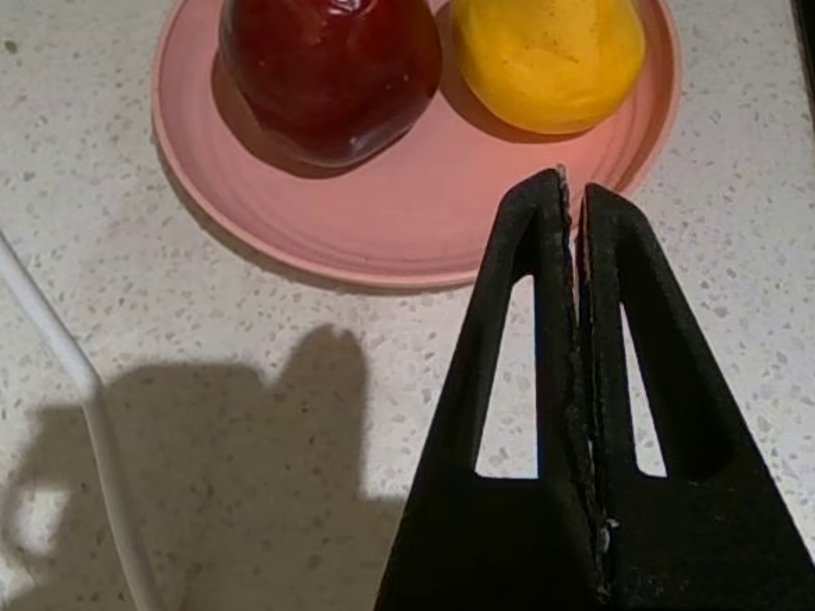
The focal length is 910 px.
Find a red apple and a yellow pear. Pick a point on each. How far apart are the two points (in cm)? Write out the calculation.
Red apple: pixel (325, 29), depth ≈ 27.0 cm
Yellow pear: pixel (549, 34), depth ≈ 29.1 cm
Offset in the image plane ≈ 6.8 cm
Depth offset = 29.1 − 27.0 = 2.1 cm
Distance = √(offset in the image plane² + depth offset²) = √(6.8² + 2.1²) = 7.1 cm
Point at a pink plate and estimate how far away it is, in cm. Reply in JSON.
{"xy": [381, 225], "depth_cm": 31.7}
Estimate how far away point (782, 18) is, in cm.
38.3
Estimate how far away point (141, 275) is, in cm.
31.1
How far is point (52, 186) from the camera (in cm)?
32.8
